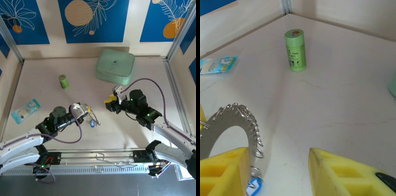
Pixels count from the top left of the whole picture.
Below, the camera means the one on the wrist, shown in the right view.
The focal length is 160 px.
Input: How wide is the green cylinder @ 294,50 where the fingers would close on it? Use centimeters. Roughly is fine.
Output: The width of the green cylinder @ 294,50 is 5 centimeters.
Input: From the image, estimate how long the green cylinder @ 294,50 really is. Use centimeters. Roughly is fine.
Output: Based on the photo, the length of the green cylinder @ 294,50 is estimated at 12 centimeters.
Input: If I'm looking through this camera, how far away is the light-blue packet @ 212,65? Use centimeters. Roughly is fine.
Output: The distance between the lens and the light-blue packet @ 212,65 is 56 centimeters.
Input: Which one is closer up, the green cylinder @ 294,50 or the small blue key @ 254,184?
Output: Of the two, the green cylinder @ 294,50 and the small blue key @ 254,184, the one nearest the camera is the small blue key.
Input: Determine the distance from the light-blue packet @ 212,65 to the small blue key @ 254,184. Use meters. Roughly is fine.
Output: As the crow flies, the light-blue packet @ 212,65 to the small blue key @ 254,184 is 0.43 meters.
